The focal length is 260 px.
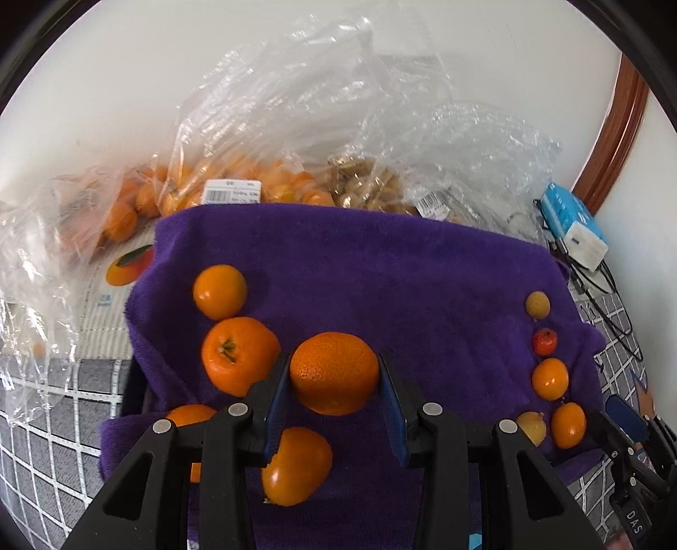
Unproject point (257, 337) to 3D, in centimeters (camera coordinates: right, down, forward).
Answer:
(-3.7, 2.1, 12.1)

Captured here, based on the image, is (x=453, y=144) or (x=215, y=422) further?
(x=453, y=144)

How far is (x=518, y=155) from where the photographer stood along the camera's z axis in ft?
0.671

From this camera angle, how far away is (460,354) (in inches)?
6.28

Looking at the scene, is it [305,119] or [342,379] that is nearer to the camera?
[342,379]

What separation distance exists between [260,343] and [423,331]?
4.21 inches

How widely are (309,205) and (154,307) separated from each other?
0.125 metres

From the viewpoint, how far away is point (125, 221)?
0.605 feet

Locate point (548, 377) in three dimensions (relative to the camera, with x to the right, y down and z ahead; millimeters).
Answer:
(153, 60, 132)

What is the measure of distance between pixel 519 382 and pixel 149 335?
241 mm

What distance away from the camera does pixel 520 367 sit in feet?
0.509

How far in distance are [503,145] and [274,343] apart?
292 mm

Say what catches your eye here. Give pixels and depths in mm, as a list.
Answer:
- purple towel [381,275]: 191 mm
- oval orange fruit [296,466]: 93 mm
- smaller mandarin [220,292]: 141 mm
- stemmed orange [239,356]: 113 mm
- big orange [334,372]: 98 mm

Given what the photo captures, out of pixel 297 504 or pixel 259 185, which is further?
pixel 259 185

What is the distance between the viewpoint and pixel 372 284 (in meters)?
0.186

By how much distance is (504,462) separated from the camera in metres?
0.048

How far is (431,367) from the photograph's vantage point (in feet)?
0.502

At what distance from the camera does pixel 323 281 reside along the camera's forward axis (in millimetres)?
183
